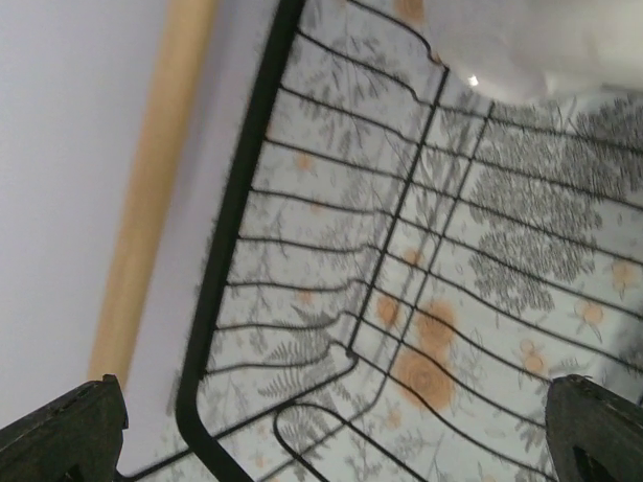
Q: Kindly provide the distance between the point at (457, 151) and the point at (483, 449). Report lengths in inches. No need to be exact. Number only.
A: 8
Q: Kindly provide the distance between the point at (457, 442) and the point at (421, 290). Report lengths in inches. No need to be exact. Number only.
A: 4
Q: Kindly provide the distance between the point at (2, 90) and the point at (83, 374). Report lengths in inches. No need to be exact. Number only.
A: 10
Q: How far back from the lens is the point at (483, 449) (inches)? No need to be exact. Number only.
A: 12
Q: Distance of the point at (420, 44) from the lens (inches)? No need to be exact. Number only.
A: 13
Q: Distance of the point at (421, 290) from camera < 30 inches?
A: yes
